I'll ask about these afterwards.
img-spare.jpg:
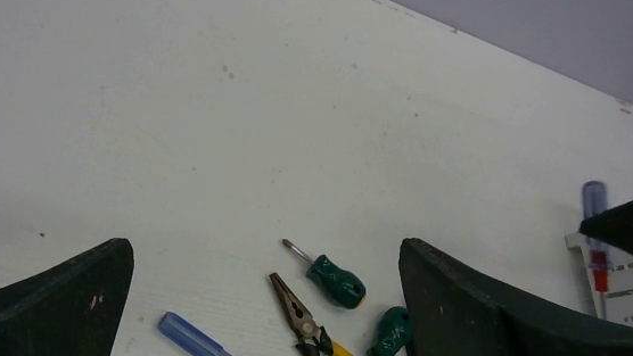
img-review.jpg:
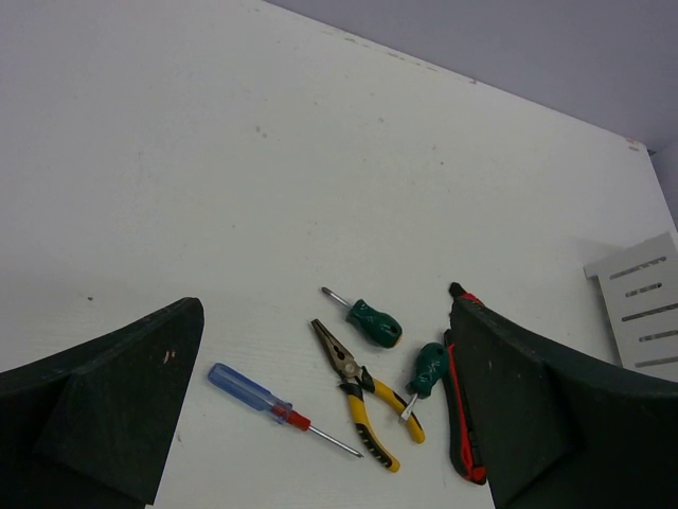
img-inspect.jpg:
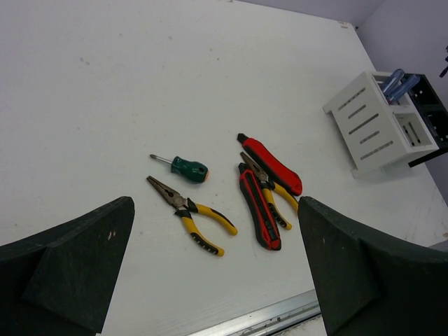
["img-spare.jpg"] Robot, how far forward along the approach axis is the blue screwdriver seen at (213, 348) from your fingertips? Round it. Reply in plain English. About 6cm along the axis.
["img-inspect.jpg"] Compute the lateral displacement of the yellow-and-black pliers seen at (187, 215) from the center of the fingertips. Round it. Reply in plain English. Something like 5cm to the left.
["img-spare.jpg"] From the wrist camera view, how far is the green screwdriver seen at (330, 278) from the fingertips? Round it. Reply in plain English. It measures 29cm.
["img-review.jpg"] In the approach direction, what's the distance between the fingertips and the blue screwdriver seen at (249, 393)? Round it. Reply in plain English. About 6cm, forward only.
